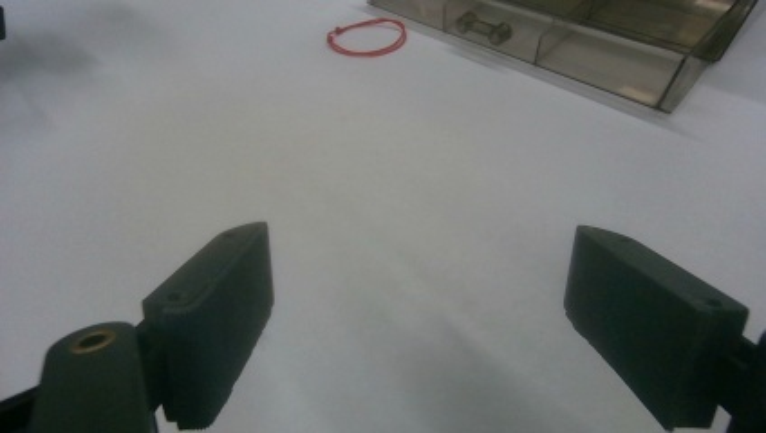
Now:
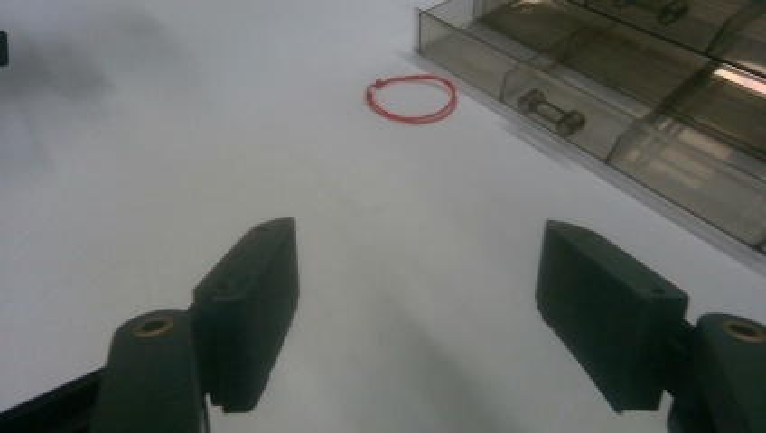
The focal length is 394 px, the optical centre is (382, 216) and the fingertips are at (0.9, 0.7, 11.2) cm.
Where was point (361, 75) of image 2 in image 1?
[322, 26]
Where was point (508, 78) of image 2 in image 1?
[447, 7]
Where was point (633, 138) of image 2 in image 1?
[551, 35]
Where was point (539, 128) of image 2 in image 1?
[477, 47]
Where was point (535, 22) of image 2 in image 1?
out of view
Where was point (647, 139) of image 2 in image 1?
[562, 34]
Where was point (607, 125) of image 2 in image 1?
[530, 29]
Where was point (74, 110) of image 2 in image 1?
[67, 82]
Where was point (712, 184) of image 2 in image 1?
[618, 64]
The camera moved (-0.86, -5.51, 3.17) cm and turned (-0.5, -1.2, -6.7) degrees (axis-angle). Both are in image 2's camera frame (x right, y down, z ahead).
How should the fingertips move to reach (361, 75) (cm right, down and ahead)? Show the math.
Same point in image 1: (322, 26)
Lens distortion: small
Without the rotation = (322, 26) rotated by (0.5, 1.2, 6.7) degrees = (353, 17)
Shift in y = 17 - 75 = -58 px
Pixels from centre = 17 - 216 = -199 px
Depth = (focal length · move down - pixels from centre · move ahead) / shift = (394 · (-5.51) - (-199) · 3.17) / (-58) = (-2170.94 - (-630.83)) / (-58) = -1540.11 / (-58) = 26.6 cm
Right of the camera = (x - centre x) · depth / focal length = (361 - 382) · 26.6 / 394 = -1.4 cm
Down from the camera = (y - centre y) · depth / focal length = (75 - 216) · 26.6 / 394 = -9.5 cm
From the fingertips = (right, down, depth) - fingertips = (-1.4, -9.5, 26.6) - (0.9, 0.7, 11.2) = (-2.3, -10.2, 15.4) cm
If I closed now, would that point be between the fingertips? no
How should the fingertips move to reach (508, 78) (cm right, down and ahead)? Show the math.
Same point in image 1: (447, 7)
Lens distortion: small
Without the rotation = (447, 7) rotated by (0.5, 1.2, 6.7) degrees = (480, 11)
Shift in y = 11 - 78 = -67 px
Pixels from centre = 11 - 216 = -205 px
Depth = (focal length · move down - pixels from centre · move ahead) / shift = (394 · (-5.51) - (-205) · 3.17) / (-67) = (-2170.94 - (-649.85)) / (-67) = -1521.09 / (-67) = 22.7 cm
Right of the camera = (x - centre x) · depth / focal length = (508 - 382) · 22.7 / 394 = 7.3 cm
Down from the camera = (y - centre y) · depth / focal length = (78 - 216) · 22.7 / 394 = -8.0 cm
From the fingertips = (right, down, depth) - fingertips = (7.3, -8.0, 22.7) - (0.9, 0.7, 11.2) = (6.4, -8.7, 11.5) cm
If I closed now, would that point be between the fingertips? no
